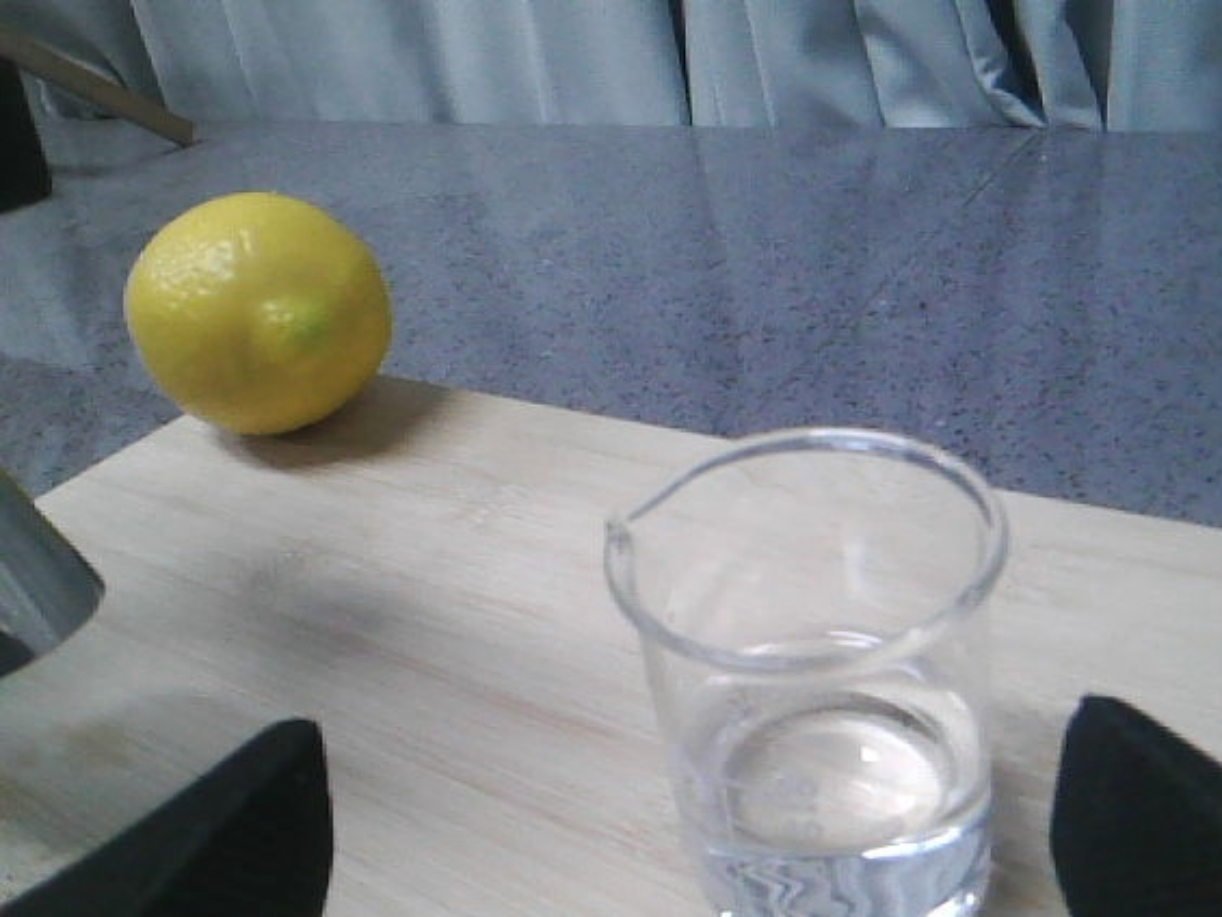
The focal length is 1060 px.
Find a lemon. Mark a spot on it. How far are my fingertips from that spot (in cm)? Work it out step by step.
Where the fingertips would meet: at (706, 784), depth ~ 11.7 cm
Lemon: at (256, 301), depth ~ 26.0 cm
Ahead = object depth - fingertip depth = 26.0 - 11.7 = 14.3 cm
Right of the fingertips ~ -10.9 cm
Down from the fingertips ~ -7.9 cm
Total distance = sqrt(ahead**2 + right**2 + down**2) = sqrt(14.3**2 + (-10.9)**2 + (-7.9)**2) = 19.6 cm
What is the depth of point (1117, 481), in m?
0.261
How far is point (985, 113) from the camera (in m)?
0.522
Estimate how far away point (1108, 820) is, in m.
0.103
